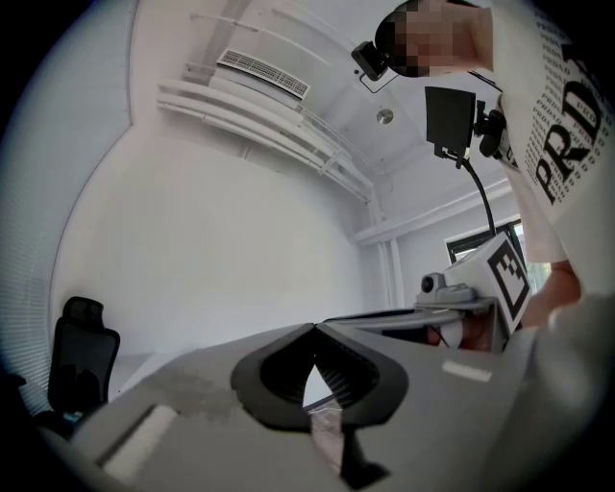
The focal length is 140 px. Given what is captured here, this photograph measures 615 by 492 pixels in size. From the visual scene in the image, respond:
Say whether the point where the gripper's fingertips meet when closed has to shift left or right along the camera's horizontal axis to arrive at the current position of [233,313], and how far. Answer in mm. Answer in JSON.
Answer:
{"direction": "left", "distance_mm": 656}

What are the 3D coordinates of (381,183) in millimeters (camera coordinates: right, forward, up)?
(1247, 2206, 1101)

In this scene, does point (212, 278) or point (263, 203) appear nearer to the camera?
point (212, 278)

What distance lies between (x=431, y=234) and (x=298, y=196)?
193.7cm

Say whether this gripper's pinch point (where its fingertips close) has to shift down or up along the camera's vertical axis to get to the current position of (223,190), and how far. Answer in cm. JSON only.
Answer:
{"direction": "up", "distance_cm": 64.1}

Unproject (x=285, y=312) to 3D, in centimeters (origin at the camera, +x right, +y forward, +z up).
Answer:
(-23.1, 136.4, -65.7)

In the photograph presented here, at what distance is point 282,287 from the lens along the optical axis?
55.82 inches

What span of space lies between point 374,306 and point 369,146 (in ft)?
8.238

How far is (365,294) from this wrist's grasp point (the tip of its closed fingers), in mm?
2368

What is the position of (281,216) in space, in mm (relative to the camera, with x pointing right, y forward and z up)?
(-326, 1648, 357)

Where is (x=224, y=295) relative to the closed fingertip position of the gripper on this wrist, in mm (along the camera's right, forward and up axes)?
(-725, 983, -357)

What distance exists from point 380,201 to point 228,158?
228.2 cm

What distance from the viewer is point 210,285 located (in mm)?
1052

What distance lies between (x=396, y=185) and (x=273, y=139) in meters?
1.921

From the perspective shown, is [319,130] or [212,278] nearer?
[212,278]

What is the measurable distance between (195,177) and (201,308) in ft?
4.147

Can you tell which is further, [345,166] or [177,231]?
[345,166]

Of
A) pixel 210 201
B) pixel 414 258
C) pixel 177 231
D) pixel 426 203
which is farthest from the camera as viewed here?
pixel 414 258

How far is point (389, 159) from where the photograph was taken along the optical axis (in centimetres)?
205.6

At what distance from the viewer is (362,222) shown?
8.062 feet

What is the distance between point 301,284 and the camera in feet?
5.110

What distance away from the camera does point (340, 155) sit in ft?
5.721

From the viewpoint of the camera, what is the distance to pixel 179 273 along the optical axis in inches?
36.48

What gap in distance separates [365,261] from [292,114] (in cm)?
232.1

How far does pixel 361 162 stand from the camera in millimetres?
2151

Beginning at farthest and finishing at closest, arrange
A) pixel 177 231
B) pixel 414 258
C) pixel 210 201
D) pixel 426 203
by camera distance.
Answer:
1. pixel 414 258
2. pixel 426 203
3. pixel 210 201
4. pixel 177 231

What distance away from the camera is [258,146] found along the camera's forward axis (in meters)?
1.671
